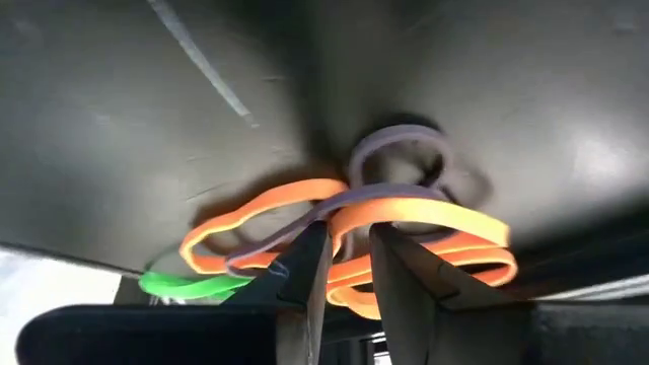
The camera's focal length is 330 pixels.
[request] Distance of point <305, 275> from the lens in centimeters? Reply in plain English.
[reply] I'd say 6.9 cm.
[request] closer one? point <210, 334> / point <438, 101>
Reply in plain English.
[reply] It's point <210, 334>.
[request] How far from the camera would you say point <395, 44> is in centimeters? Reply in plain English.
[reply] Roughly 6.7 cm from the viewpoint.
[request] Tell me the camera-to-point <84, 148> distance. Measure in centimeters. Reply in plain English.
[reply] Depth: 9.5 cm.
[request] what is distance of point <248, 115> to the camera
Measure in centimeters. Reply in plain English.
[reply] Looks like 8.4 cm.
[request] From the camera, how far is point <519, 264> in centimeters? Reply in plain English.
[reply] Point <519, 264> sits about 14.9 cm away.
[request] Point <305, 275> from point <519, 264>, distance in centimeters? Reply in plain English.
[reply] 12.3 cm
